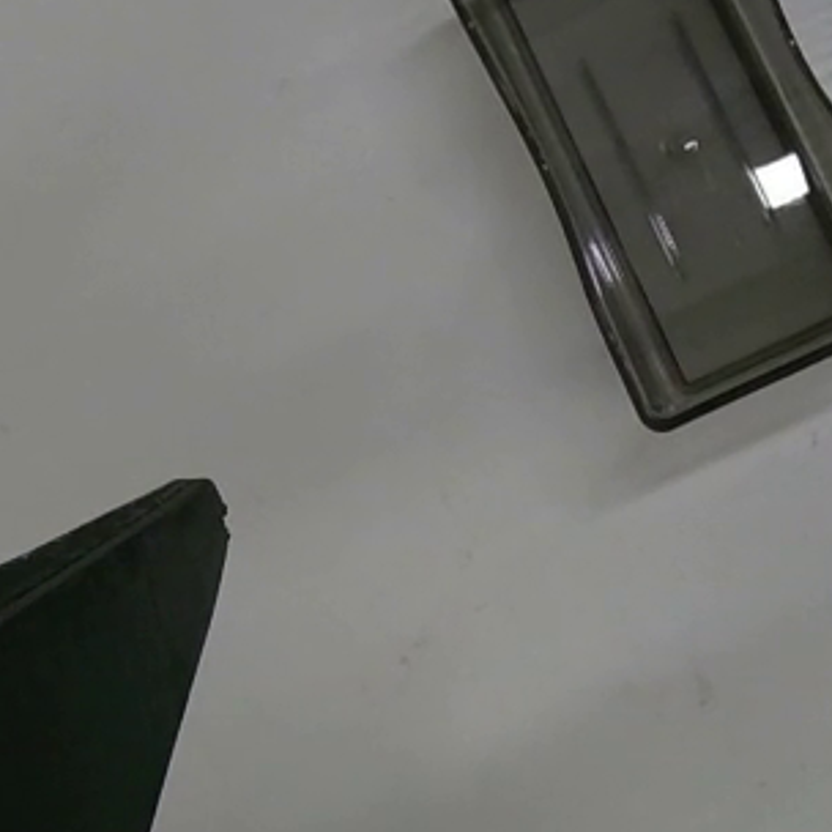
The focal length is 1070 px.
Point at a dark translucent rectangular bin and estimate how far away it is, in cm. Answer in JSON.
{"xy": [734, 225], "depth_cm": 33.2}
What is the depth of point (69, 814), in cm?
10.7
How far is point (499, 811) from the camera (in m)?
0.341
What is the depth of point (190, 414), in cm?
36.2
